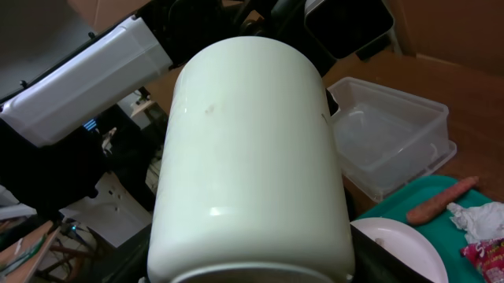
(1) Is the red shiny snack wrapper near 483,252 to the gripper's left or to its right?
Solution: Easy: right.
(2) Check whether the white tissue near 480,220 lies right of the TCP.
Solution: yes
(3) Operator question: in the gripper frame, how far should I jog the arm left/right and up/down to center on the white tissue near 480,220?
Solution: Go 316 millimeters right and 173 millimeters down.
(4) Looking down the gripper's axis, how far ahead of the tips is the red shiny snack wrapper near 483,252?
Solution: Roughly 166 millimeters ahead of the tips.
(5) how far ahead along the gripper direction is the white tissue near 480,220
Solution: Still 201 millimeters.
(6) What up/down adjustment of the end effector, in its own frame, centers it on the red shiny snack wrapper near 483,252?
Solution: Go 195 millimeters down.
